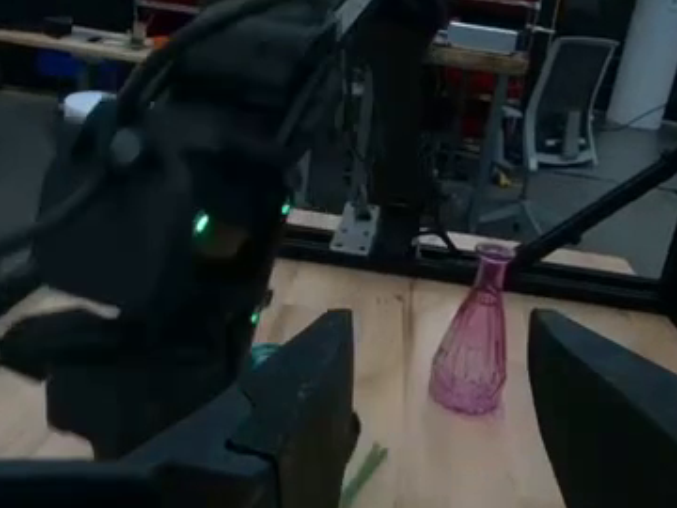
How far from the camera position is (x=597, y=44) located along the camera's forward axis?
2734mm

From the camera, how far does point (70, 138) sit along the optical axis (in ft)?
0.75

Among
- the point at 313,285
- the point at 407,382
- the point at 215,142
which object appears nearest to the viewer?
the point at 215,142

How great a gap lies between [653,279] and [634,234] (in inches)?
112.69

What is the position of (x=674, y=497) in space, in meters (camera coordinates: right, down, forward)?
(0.035, 0.025, 0.060)

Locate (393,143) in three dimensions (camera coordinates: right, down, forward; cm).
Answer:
(6.1, -12.0, 65.6)

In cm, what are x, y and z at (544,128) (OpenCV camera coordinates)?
(106.3, -64.4, 303.5)

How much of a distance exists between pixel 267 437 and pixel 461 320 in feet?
1.55

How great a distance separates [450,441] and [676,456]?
1.505 ft

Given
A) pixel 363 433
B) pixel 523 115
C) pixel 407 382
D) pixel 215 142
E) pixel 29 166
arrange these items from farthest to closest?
pixel 29 166 > pixel 523 115 > pixel 407 382 > pixel 363 433 > pixel 215 142

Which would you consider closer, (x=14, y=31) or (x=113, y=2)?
(x=14, y=31)

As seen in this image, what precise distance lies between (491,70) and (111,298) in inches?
98.34

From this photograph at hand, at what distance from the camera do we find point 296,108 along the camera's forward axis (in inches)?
11.03

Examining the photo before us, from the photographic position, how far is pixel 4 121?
13.309 ft

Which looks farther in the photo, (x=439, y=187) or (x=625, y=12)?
(x=625, y=12)

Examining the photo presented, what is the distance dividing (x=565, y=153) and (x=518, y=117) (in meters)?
0.35

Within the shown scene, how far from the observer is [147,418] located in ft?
0.86

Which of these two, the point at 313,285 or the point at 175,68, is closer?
the point at 175,68

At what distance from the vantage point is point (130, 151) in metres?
0.23

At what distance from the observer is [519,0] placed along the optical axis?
3.25 meters

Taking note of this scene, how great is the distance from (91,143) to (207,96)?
0.245 ft

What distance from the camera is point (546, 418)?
0.308 ft

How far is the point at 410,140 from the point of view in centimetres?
64.5
